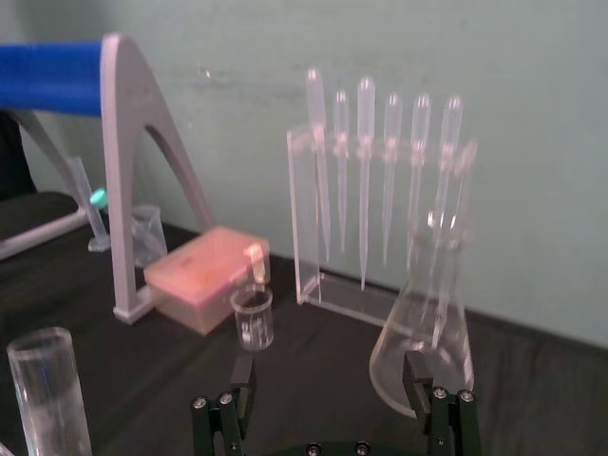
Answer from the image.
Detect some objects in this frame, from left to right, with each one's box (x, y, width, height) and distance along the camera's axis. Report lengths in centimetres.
1. blue and white stand: [0, 34, 213, 290]; 33.2 cm
2. clear plastic beaker: [132, 205, 35, 63]; 49.3 cm
3. pink plastic box: [144, 226, 126, 109]; 36.9 cm
4. clear plastic beaker: [230, 284, 44, 68]; 37.0 cm
5. clear acrylic pipette rack: [287, 119, 190, 207]; 45.7 cm
6. clear plastic pipette: [306, 67, 25, 193]; 31.9 cm
7. clear plastic pipette: [357, 77, 18, 213]; 30.3 cm
8. clear plastic pipette: [382, 93, 21, 172]; 29.9 cm
9. clear plastic pipette: [407, 94, 23, 175]; 29.7 cm
10. clear plastic pipette: [429, 96, 34, 252]; 28.3 cm

